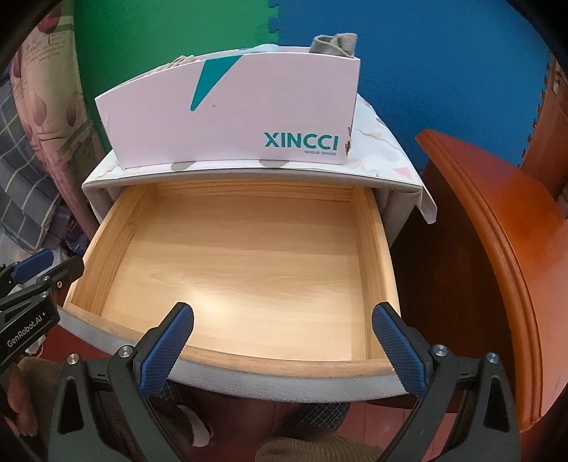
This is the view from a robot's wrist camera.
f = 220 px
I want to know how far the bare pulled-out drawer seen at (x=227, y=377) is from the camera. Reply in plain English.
Seen from the camera, the bare pulled-out drawer seen at (x=227, y=377) lies at a depth of 0.155 metres.
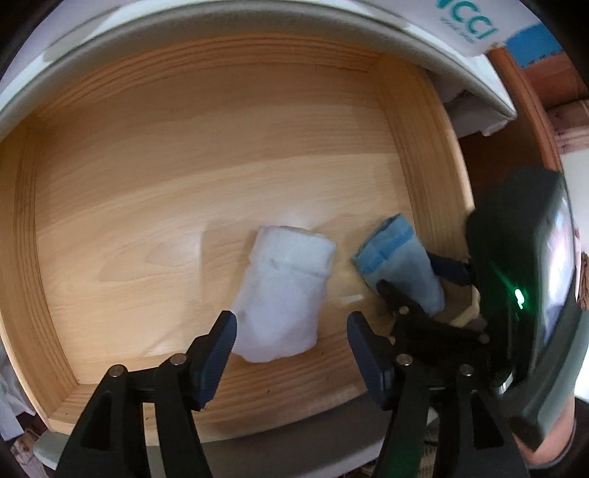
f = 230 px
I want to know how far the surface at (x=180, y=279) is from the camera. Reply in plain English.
Seen from the camera, the surface at (x=180, y=279) lies at a depth of 0.162 metres.
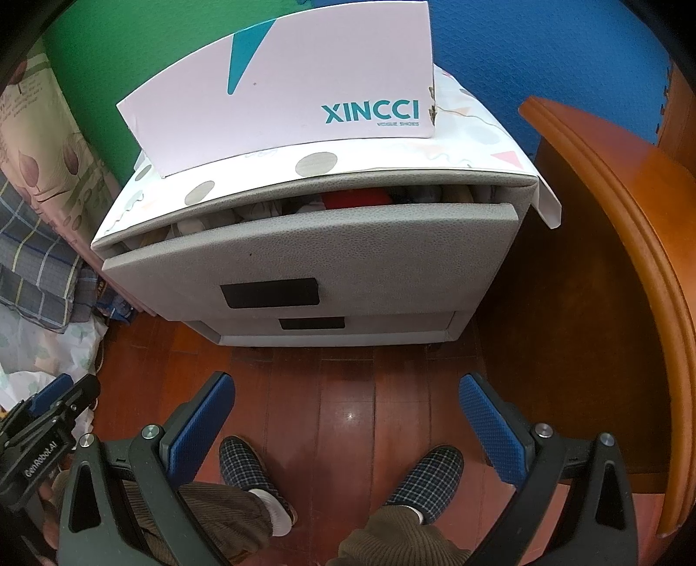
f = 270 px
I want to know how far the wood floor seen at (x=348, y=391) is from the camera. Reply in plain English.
Seen from the camera, the wood floor seen at (x=348, y=391) lies at a depth of 0.534 metres.
